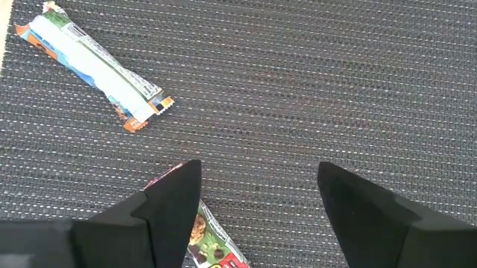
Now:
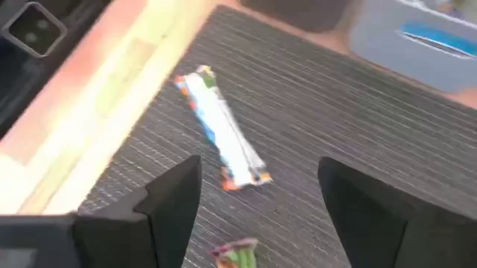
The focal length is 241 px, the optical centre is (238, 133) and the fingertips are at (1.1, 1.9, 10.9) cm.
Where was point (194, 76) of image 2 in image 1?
[39, 19]
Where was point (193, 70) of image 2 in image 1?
[37, 13]
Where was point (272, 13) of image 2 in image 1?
out of view
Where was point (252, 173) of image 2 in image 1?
[151, 105]
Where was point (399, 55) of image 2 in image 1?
out of view
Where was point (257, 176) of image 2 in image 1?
[157, 104]
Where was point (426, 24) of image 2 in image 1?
out of view
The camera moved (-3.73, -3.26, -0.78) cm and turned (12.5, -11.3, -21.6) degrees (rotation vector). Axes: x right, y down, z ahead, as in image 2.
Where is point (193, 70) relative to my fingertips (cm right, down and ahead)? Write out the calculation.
Match in image 1: (37, 13)
Lens distortion: small
With the camera's turn undone = (37, 13) rotated by (-12.5, 11.3, 21.6) degrees = (156, 37)
Shift in x = 156 − 193 = -37 px
Pixels from centre = 156 − 238 = -82 px
Depth = (focal length × move right − pixels from centre × move ahead) / shift = (241 × (-3.73) − (-82) × (-0.78)) / (-37) = (-898.93 − 63.96) / (-37) = -962.89 / (-37) = 26.0 cm
Right of the camera = (x − centre x) × depth / focal length = (193 − 238) × 26.0 / 241 = -4.9 cm
Down from the camera = (y − centre y) × depth / focal length = (70 − 133) × 26.0 / 241 = -6.8 cm
From the fingertips = (right, down, depth) − fingertips = (-4.9, -6.8, 26.0) − (1.1, 1.9, 10.9) = (-6.0, -8.7, 15.1) cm
Between the fingers? no
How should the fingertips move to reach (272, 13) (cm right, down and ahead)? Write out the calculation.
Match in image 1: out of view, so can't triangulate
Depth ≈ 26.8 cm
Right of the camera ≈ 3.8 cm
Down from the camera ≈ -13.5 cm
From the fingertips = (right, down, depth) − fingertips = (3.8, -13.5, 26.8) − (1.1, 1.9, 10.9) = (2.7, -15.4, 15.9) cm
Between the fingers? no
